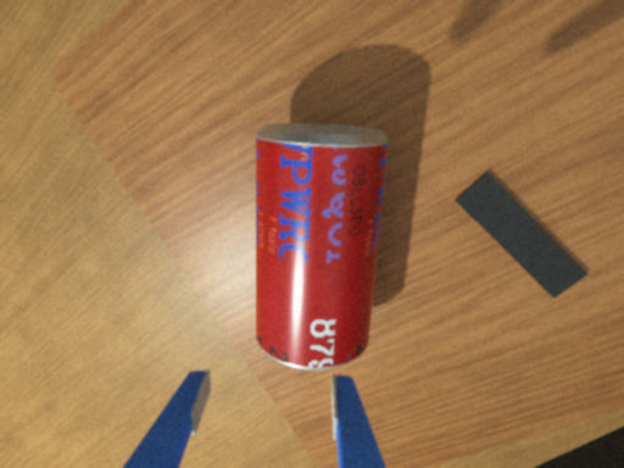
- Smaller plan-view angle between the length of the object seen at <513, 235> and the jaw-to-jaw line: 41°
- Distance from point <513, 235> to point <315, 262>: 123mm
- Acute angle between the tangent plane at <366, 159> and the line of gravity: 45°
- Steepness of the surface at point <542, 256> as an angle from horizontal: 0°
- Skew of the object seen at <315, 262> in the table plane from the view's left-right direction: 88°
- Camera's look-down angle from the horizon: 70°
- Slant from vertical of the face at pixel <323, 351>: 72°
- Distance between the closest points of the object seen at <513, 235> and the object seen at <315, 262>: 47mm
